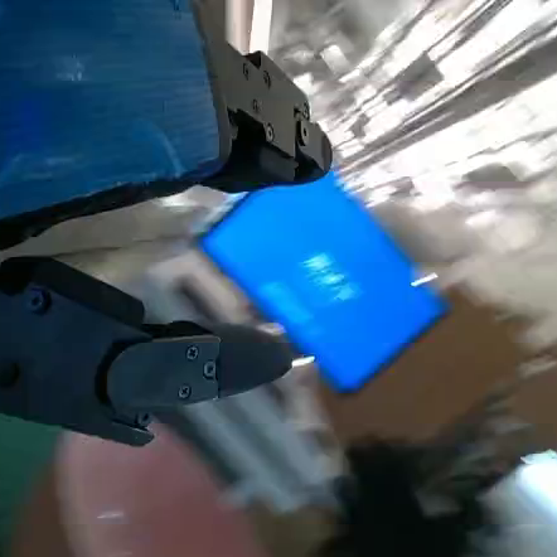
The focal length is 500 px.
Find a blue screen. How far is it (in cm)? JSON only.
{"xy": [321, 296], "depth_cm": 120.2}
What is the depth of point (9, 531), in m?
0.312
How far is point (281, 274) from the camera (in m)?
1.193
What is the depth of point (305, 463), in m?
1.105
